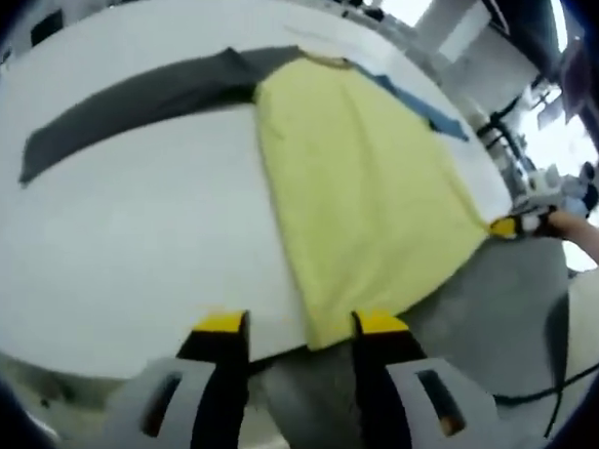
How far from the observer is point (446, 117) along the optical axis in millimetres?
479

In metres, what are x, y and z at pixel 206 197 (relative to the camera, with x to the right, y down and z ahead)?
(-0.069, -0.020, 0.151)

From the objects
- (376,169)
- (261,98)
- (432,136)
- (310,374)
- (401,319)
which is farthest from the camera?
(432,136)

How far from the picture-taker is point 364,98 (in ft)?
0.975

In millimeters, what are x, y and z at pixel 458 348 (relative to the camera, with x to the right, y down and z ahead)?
(191, 149, 176)

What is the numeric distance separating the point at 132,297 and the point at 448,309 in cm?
29.8

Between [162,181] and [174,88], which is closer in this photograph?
[162,181]

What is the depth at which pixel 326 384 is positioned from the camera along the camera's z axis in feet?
0.406

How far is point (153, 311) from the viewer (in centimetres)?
10.7

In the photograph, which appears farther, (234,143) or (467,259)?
(467,259)

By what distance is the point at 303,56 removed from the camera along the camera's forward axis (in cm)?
29.9

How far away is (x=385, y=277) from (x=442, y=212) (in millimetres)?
156

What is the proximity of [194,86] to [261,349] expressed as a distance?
263mm

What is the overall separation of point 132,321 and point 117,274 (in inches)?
1.31

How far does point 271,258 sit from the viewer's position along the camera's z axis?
5.90 inches

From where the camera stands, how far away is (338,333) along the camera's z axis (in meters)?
0.139

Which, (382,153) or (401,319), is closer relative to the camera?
(401,319)

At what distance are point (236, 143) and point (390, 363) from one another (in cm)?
19.3

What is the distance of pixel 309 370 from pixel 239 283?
0.078 m

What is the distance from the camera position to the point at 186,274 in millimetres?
125

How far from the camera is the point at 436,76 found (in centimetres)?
229.1

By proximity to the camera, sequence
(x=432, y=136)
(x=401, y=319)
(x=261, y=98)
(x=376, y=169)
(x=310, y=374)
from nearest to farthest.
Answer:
(x=310, y=374) → (x=401, y=319) → (x=261, y=98) → (x=376, y=169) → (x=432, y=136)

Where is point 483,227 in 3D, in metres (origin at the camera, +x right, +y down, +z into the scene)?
(0.327, 0.006, 0.285)
